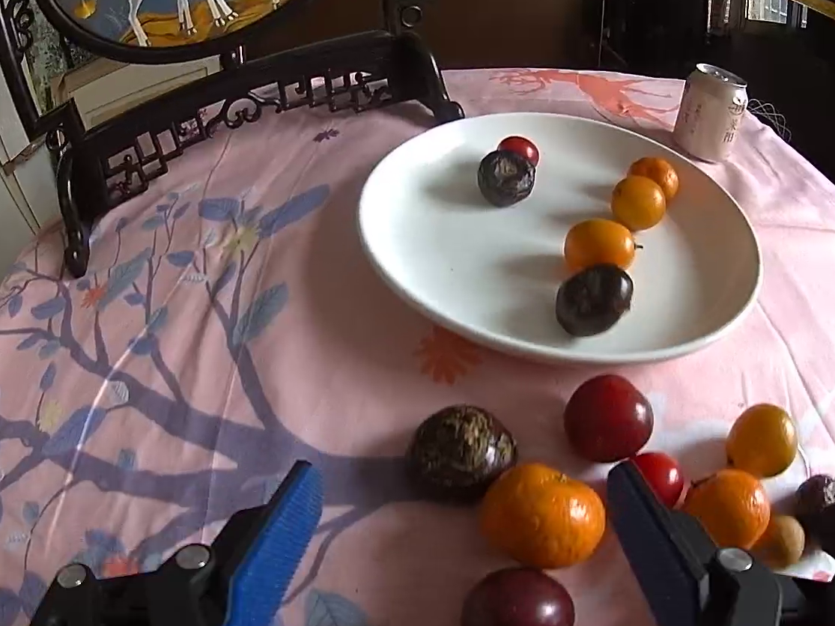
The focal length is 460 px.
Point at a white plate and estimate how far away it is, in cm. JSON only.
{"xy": [433, 244], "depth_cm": 28.0}
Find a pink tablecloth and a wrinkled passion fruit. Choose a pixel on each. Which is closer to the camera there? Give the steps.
Pink tablecloth: pixel (163, 409), depth ≈ 21.1 cm
Wrinkled passion fruit: pixel (460, 451), depth ≈ 17.3 cm
Comparison: 17.3 < 21.1
Answer: wrinkled passion fruit
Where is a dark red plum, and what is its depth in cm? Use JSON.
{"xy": [517, 620], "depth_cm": 12.5}
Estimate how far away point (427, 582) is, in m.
0.16
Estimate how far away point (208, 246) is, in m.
0.29
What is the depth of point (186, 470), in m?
0.19
